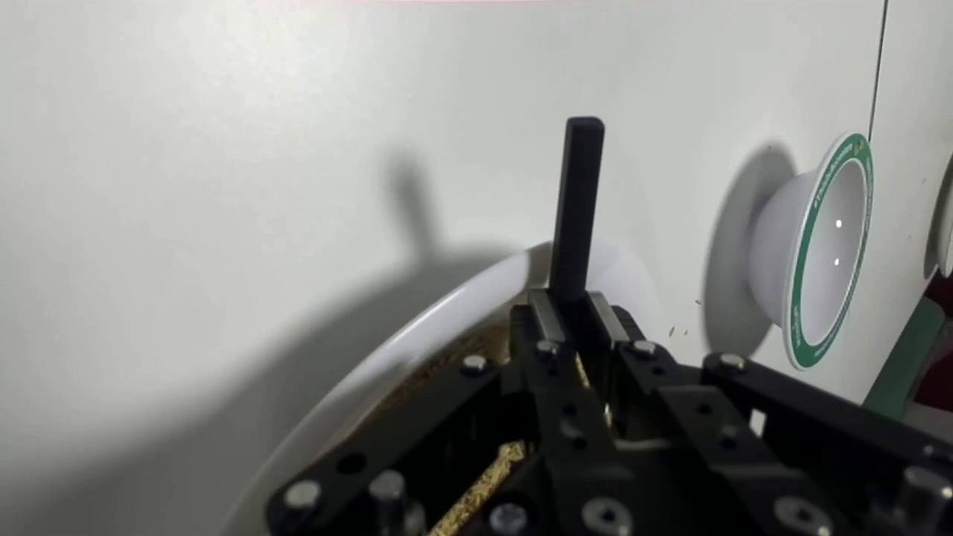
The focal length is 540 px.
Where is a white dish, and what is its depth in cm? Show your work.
Location: (812, 224)
Endpoints: (786, 351), (826, 153)
Size in pixels = √((826 − 786)² + (351 − 153)²) = 202 px
Real size ≈ 12.3 cm
Distance = focal length × real size ÷ size in pixels = 540 × 12.3 ÷ 202 = 32.9 cm
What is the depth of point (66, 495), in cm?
13.1
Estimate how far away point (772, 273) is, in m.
0.341
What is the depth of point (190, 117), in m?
0.134
